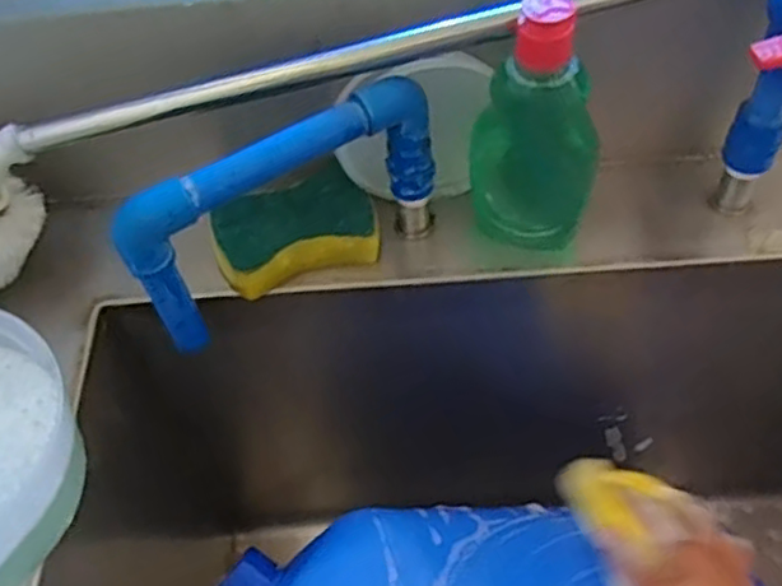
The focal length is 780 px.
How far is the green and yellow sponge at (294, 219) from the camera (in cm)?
49.8
